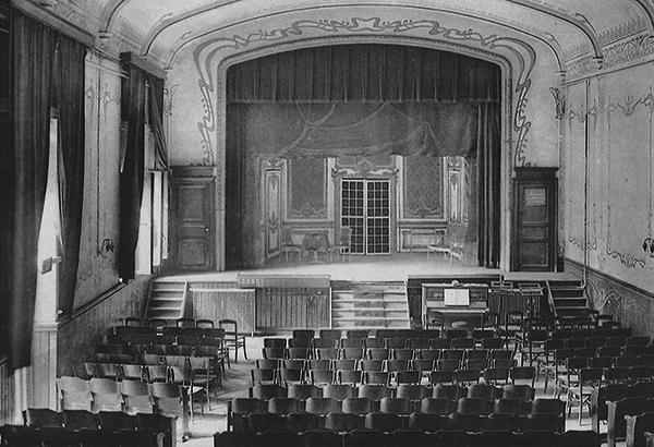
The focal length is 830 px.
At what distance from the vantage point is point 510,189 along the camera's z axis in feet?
64.4

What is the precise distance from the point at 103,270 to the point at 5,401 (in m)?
4.64

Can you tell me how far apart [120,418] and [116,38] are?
8.22 meters

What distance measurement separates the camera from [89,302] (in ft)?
43.4

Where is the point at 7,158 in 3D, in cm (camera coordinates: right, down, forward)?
(-369, -75, 959)

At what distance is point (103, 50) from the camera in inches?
533

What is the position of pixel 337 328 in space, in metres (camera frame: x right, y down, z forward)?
(0.22, 2.21, 17.47)

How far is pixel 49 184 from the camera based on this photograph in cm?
1116

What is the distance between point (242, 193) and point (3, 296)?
10.8 metres

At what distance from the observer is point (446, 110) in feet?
65.5

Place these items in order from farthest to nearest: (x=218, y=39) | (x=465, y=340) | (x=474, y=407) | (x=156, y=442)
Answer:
(x=218, y=39)
(x=465, y=340)
(x=474, y=407)
(x=156, y=442)

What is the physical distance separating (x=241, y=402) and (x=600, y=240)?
992 centimetres

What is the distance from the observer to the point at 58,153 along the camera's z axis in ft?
36.7

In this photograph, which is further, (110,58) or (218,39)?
(218,39)

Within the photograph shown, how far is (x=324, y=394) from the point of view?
9562 mm

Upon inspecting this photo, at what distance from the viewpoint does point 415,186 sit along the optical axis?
24.9m

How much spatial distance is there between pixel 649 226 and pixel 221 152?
9955mm

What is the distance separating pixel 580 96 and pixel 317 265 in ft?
24.9

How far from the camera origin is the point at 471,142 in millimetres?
20047

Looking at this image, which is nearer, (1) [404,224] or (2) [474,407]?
(2) [474,407]

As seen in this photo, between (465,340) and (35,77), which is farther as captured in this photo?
(465,340)

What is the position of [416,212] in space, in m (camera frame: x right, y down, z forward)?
(2.68, -0.34, 24.78)

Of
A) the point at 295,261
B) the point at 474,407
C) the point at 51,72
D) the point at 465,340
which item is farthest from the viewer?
the point at 295,261
